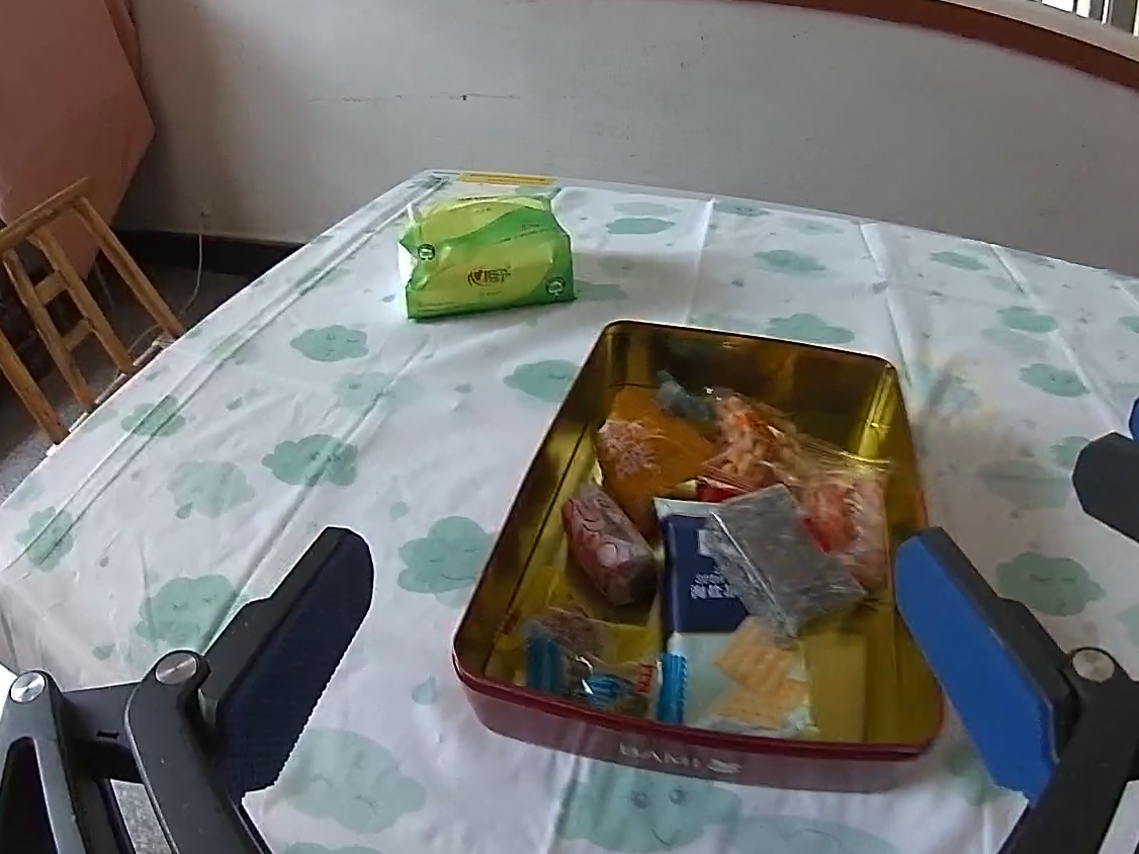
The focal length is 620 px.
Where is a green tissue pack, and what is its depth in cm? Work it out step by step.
Position in the image: (488, 264)
Edges: (398, 265), (571, 242)
Apparent size = sqrt((571 - 398)^2 + (265 - 242)^2) = 175 px
True size: about 13.6 cm
Distance = focal length * true size / apparent size = 620 * 13.6 / 175 = 48.2 cm
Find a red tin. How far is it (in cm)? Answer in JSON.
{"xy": [690, 755], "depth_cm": 18.4}
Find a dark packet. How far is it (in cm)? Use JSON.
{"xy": [780, 558], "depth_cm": 22.8}
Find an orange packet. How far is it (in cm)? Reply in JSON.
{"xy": [648, 445], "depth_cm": 30.7}
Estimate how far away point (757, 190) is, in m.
1.325
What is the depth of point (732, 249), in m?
0.588
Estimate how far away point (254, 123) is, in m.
1.536
